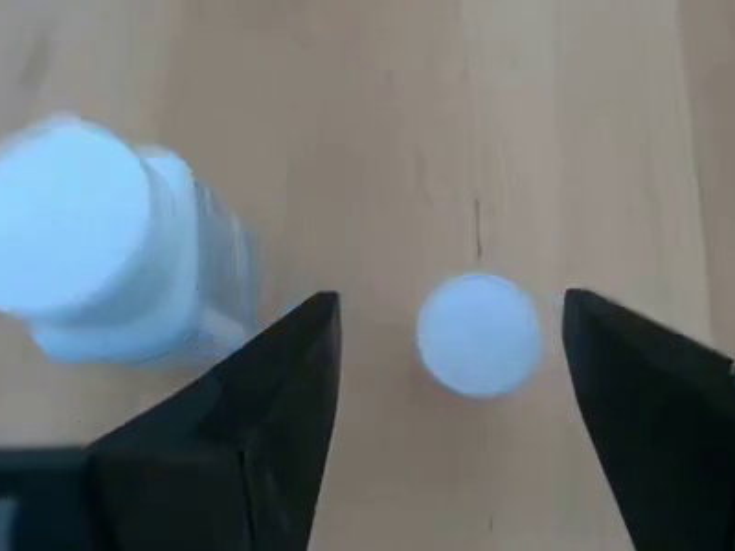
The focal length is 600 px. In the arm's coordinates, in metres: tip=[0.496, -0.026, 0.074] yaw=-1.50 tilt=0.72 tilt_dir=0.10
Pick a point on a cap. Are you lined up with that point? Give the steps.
Cap: at (480, 335)
Spot straight below the gripper: (456, 340)
Gap right in the picture ≈ 0.005 m
Gap up in the picture ≈ 0.002 m
Picture right, in the arm's axes = (cos(yaw), sin(yaw)) = (cos(-1.50), sin(-1.50)) = (0.071, -0.997)
Picture up, in the arm's axes = (-sin(yaw), cos(yaw)) = (0.997, 0.071)
Move = gap right * picture right + gap up * picture up = 0.005 * (0.071, -0.997) + 0.002 * (0.997, 0.071) = (0.002, -0.005) m
New position = tip + move = (0.496, -0.026) + (0.002, -0.005) = (0.498, -0.031) m
Length of the move = sqrt(0.002^2 + (-0.005)^2) = 0.005 m
Lined up (within 0.02 m)? 0.005 < 0.02, so yes
